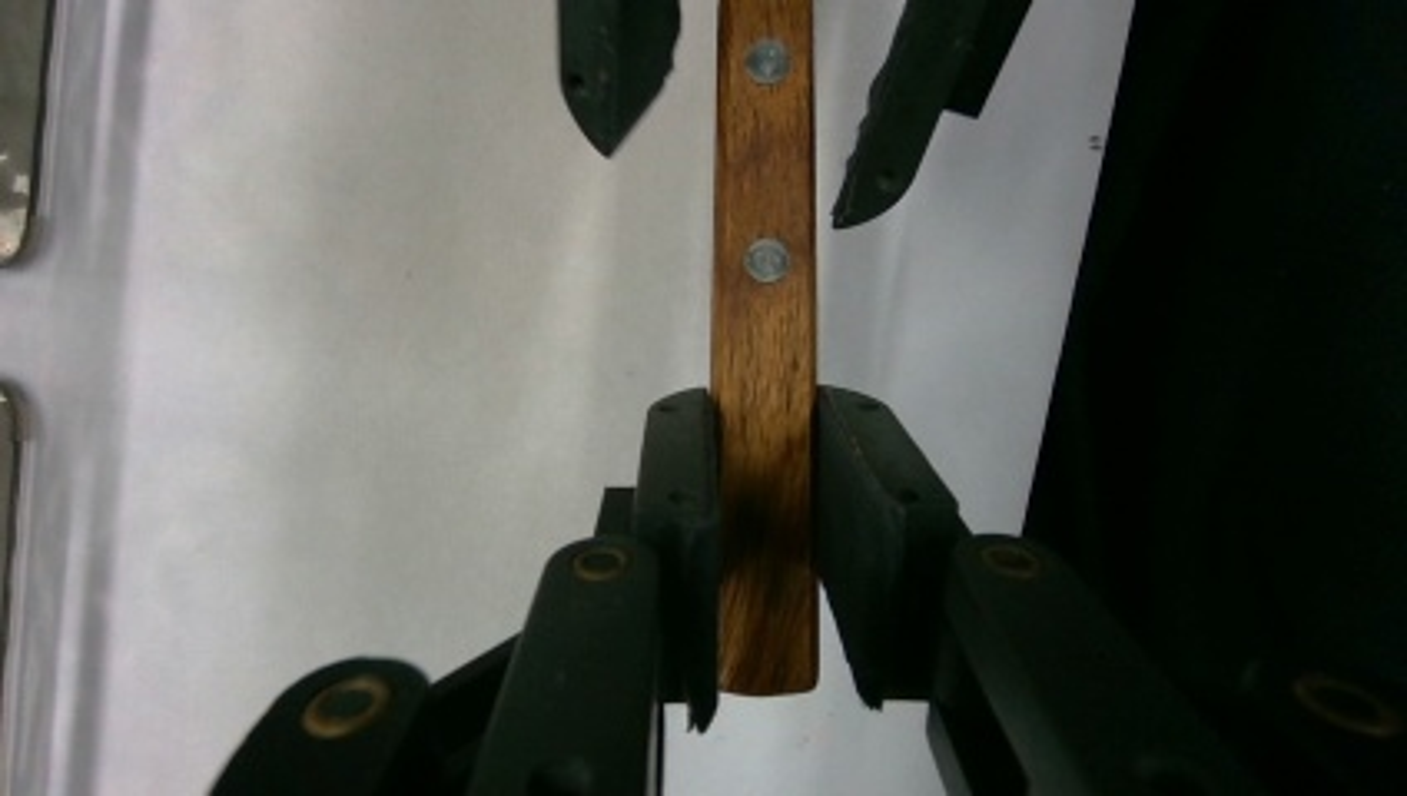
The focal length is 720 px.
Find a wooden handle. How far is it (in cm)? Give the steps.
Pixel: (764, 167)
Endpoints: (711, 348), (814, 348)
Size in the image = 814 - 711 = 103 px
Real size ≈ 1.2 cm
Distance = focal length · real size / size in the image = 720 · 1.2 / 103 = 8.4 cm
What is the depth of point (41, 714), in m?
0.18
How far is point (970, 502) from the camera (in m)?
0.15
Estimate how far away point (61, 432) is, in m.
0.18
